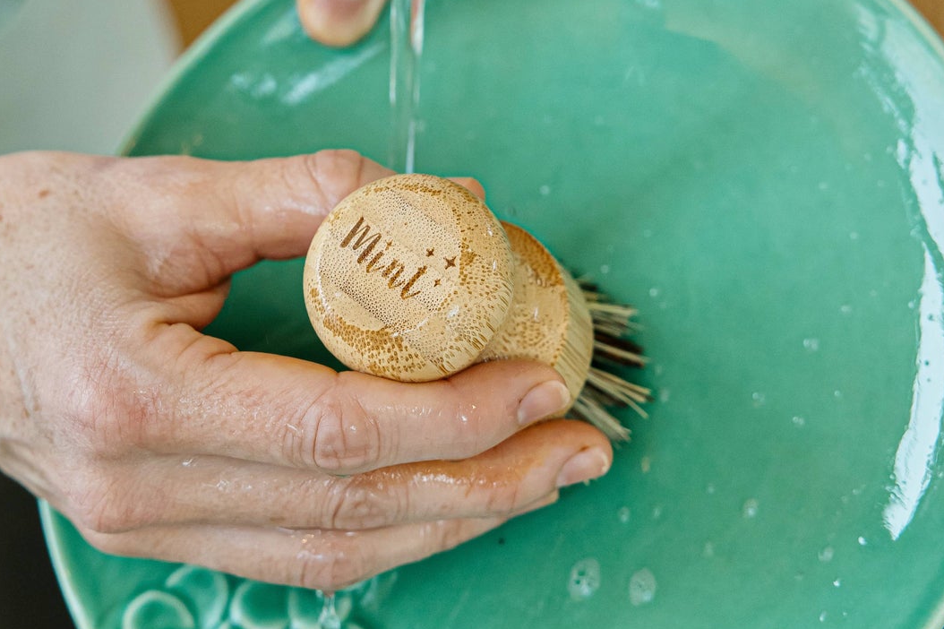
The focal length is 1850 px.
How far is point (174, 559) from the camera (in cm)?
32.7
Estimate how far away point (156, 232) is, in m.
0.32
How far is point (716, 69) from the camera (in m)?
0.33
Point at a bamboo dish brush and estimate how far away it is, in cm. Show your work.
Position in the image: (461, 297)
Endpoints: (313, 237), (647, 390)
Size in the image = √((647 - 313)² + (390 - 237)²) = 367 px
Actual size ≈ 5.8 cm
Distance = focal length · actual size / size in the image = 1850 · 5.8 / 367 = 29.2 cm
